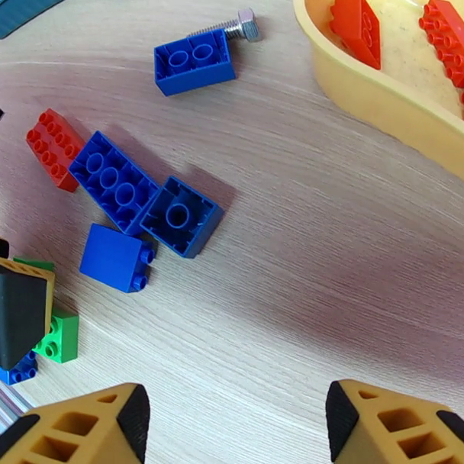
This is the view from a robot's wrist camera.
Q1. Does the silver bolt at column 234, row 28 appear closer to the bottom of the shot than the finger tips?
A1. no

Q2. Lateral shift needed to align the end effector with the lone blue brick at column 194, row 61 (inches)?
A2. 1 in left

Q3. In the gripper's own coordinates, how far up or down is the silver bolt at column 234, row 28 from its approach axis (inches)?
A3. 5 in up

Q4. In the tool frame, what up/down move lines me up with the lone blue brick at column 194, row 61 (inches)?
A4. 4 in up

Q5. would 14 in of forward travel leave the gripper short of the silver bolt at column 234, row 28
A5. no

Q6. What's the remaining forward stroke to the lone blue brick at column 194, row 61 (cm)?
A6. ~15 cm

